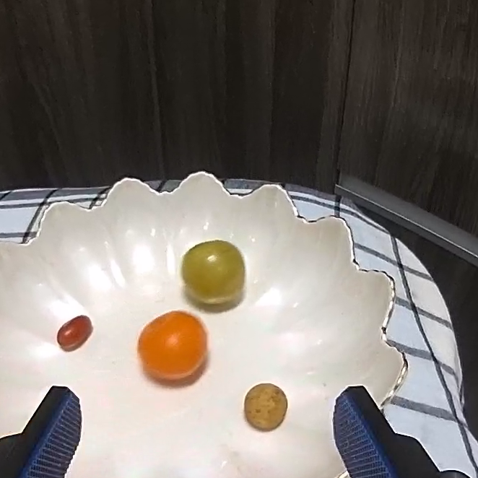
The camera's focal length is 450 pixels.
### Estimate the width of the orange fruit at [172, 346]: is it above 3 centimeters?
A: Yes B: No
A

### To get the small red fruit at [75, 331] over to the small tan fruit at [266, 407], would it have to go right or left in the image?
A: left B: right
B

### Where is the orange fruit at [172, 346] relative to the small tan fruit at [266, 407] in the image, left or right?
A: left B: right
A

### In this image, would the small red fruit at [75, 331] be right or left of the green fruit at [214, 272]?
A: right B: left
B

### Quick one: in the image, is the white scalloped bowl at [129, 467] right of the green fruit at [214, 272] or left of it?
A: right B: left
B

